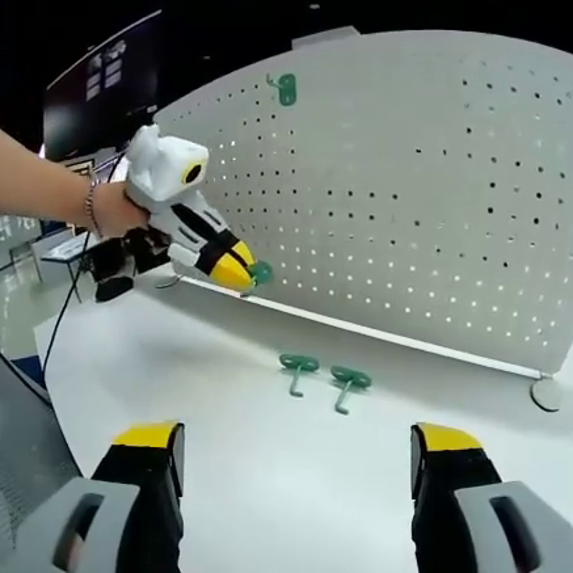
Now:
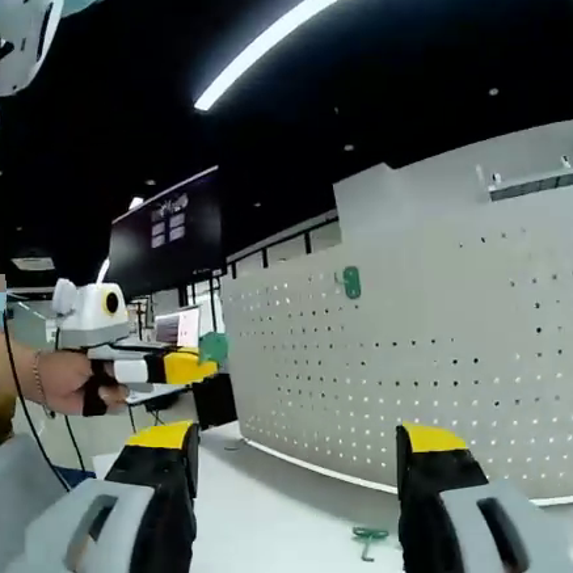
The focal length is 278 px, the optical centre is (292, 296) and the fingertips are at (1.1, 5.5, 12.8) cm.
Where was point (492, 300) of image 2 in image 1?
[443, 145]
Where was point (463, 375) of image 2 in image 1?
[403, 214]
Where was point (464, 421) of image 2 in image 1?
[401, 264]
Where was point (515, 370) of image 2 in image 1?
[462, 219]
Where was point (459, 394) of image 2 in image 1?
[396, 228]
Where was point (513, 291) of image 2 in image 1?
[468, 139]
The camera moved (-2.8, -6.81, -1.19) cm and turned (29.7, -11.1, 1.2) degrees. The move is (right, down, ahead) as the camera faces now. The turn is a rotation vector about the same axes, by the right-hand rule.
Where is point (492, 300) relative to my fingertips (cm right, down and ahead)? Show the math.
Same point in image 1: (443, 145)
Lens distortion: too large to triangulate
Estimated depth ~ 24.1 cm
Right of the camera ~ 21.3 cm
Down from the camera ~ 0.4 cm
From the fingertips = (right, down, depth) - fingertips = (21.3, 0.4, 24.1) - (1.1, 5.5, 12.8) = (20.2, -5.1, 11.3) cm
Between the fingers? no
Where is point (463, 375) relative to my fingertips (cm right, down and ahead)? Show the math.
Same point in image 1: (403, 214)
Lens distortion: too large to triangulate
Estimated depth ~ 26.3 cm
Right of the camera ~ 19.4 cm
Down from the camera ~ 8.9 cm
From the fingertips = (right, down, depth) - fingertips = (19.4, 8.9, 26.3) - (1.1, 5.5, 12.8) = (18.3, 3.4, 13.5) cm
Between the fingers? no
